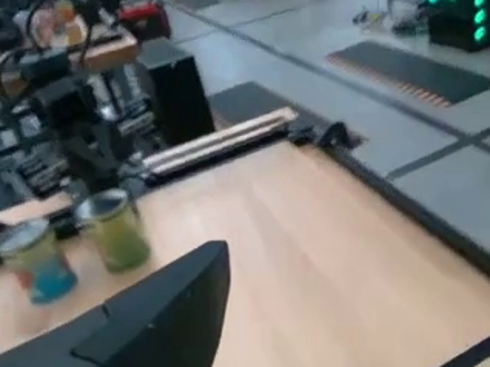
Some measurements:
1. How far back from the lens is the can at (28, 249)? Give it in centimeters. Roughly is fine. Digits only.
63
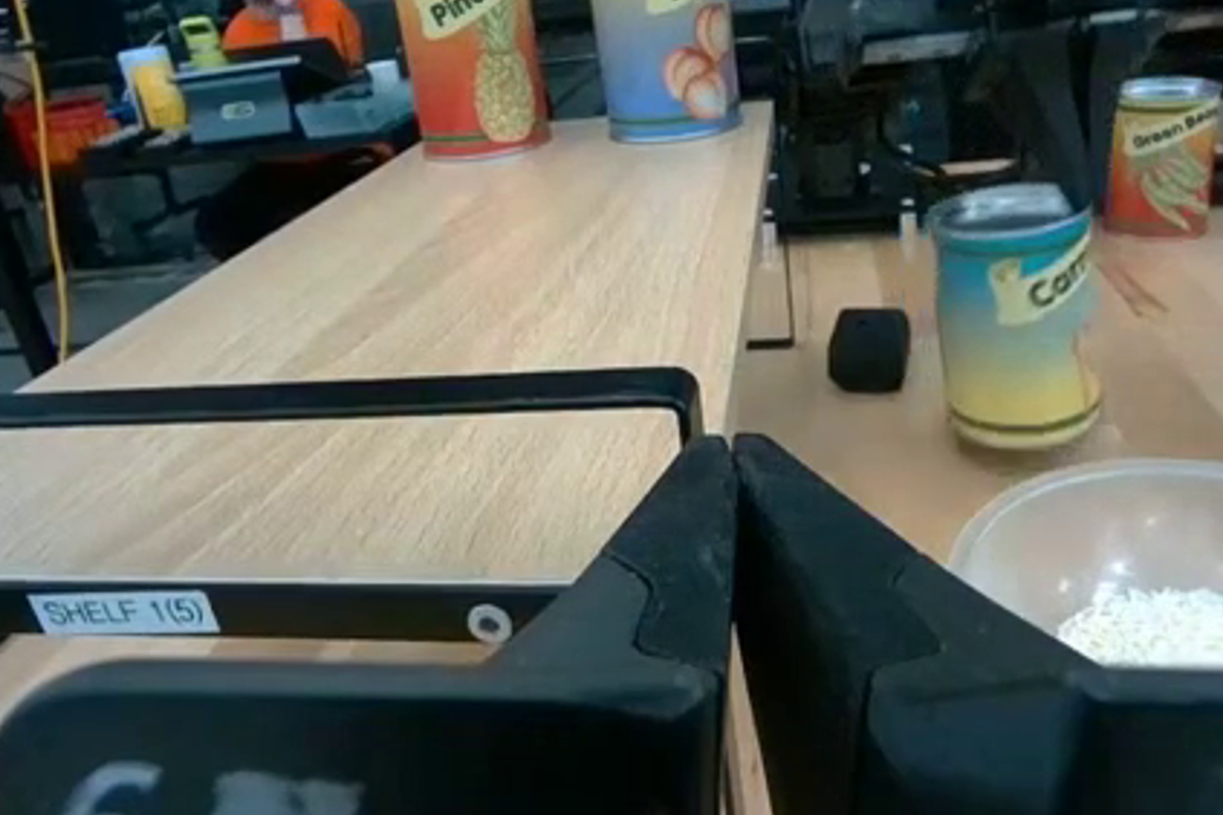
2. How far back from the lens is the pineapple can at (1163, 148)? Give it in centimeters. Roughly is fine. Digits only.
63
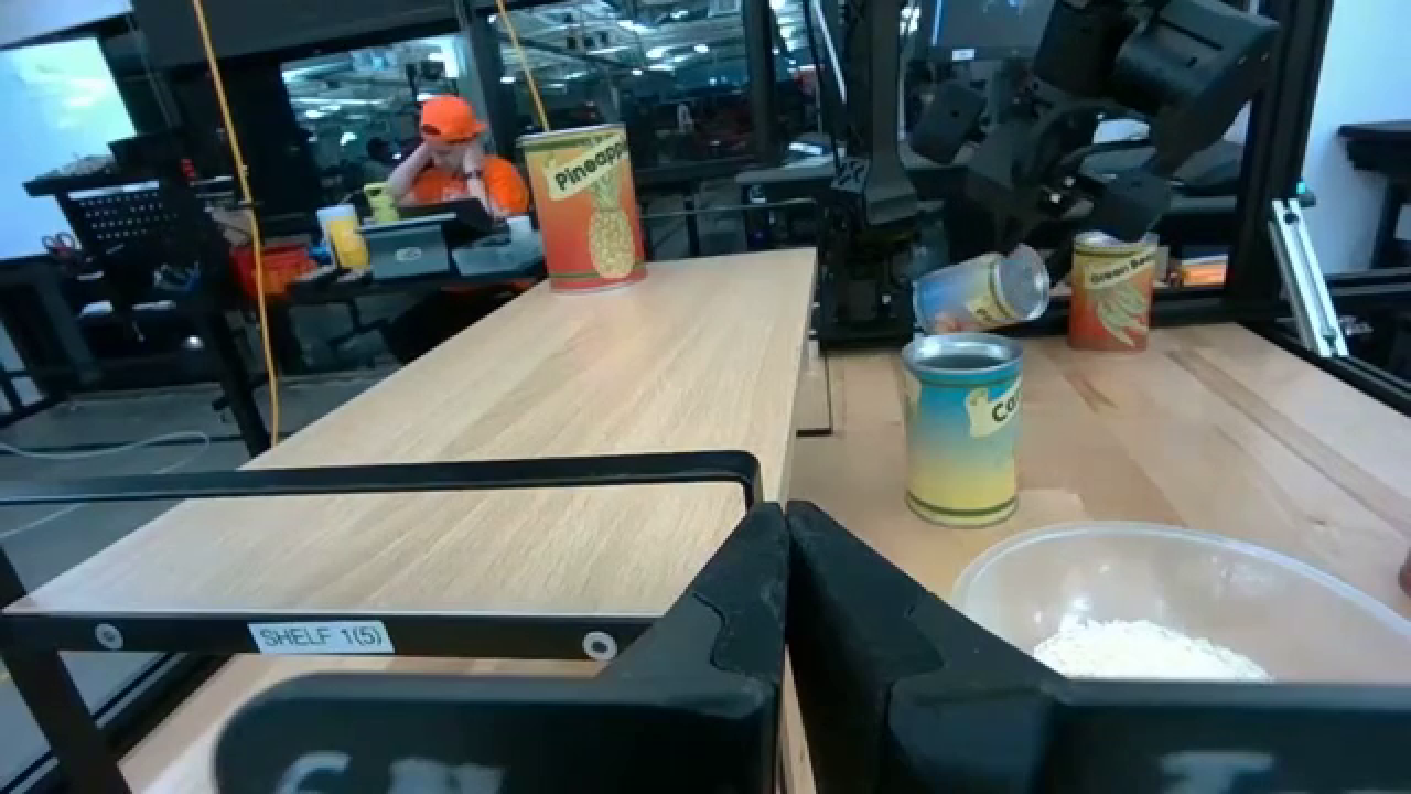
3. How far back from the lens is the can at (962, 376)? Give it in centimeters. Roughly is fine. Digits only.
39
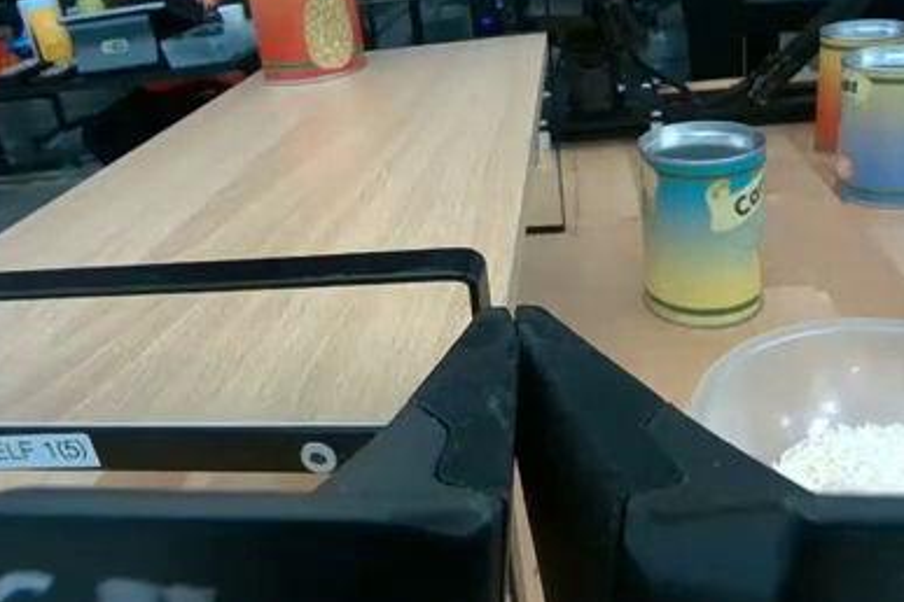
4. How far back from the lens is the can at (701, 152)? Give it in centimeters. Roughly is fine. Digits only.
40
